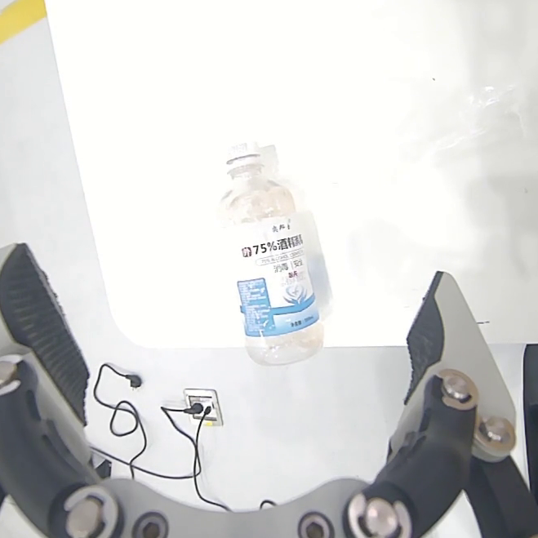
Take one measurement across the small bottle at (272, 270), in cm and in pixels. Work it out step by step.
Actual size ≈ 17.6 cm
Edges: (249, 143), (289, 362)
Size in pixels = √((289 - 249)² + (362 - 143)²) = 223 px
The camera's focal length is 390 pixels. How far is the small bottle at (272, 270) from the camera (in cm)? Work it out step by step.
Depth = focal length × actual size / size in pixels = 390 × 17.6 / 223 = 30.8 cm
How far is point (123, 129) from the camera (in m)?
0.401
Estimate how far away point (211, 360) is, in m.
1.129
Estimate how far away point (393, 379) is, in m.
0.934
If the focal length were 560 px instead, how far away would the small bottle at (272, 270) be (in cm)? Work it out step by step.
Depth = focal length × actual size / size in pixels = 560 × 17.6 / 223 = 44.2 cm
